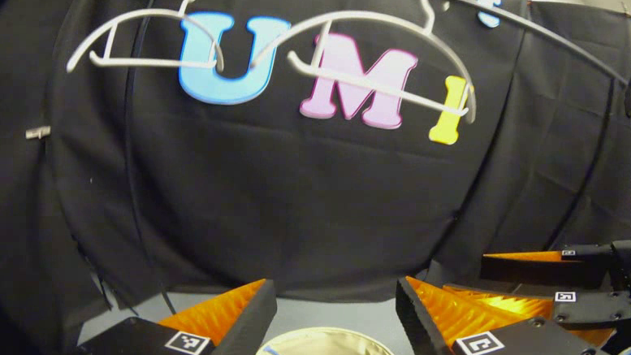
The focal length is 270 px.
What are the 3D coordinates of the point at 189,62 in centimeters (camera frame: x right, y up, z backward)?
(-32.9, 32.3, -54.8)

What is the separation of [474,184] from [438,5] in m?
0.681

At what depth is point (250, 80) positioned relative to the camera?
0.607m

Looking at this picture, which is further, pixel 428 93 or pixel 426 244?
pixel 426 244

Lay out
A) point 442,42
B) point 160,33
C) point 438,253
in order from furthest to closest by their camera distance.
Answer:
point 438,253, point 442,42, point 160,33

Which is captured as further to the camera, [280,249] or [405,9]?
[280,249]

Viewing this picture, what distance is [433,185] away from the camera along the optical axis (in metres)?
0.786

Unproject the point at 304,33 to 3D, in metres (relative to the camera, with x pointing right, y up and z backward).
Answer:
(-0.035, 0.417, -0.574)

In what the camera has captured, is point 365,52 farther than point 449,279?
No

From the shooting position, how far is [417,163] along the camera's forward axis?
2.472 feet

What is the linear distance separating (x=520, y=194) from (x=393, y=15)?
2.346 ft

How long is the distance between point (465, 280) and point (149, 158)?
44.02 inches

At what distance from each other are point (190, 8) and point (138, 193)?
24.99 inches

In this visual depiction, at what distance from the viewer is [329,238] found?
2.729ft

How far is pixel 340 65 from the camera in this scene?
0.625m

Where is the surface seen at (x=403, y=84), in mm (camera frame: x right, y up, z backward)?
(247, 301, -664)

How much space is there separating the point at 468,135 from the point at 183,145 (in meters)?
0.844

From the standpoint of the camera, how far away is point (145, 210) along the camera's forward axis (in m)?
0.718

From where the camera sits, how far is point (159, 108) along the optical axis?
593mm

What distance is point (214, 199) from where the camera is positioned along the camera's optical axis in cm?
72.4

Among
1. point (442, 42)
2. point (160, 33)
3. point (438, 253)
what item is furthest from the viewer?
point (438, 253)

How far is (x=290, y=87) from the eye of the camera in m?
0.626

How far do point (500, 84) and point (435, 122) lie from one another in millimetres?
261
